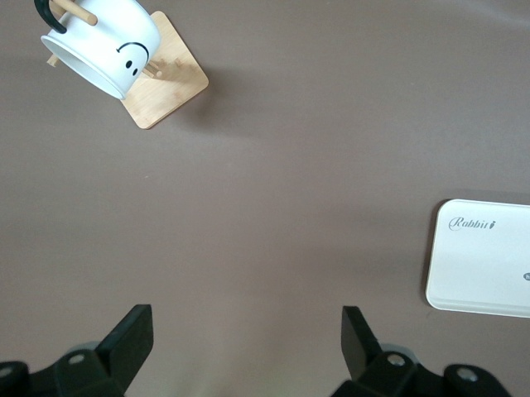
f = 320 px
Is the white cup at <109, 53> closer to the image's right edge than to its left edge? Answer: no
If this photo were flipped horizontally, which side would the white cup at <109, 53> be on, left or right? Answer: right
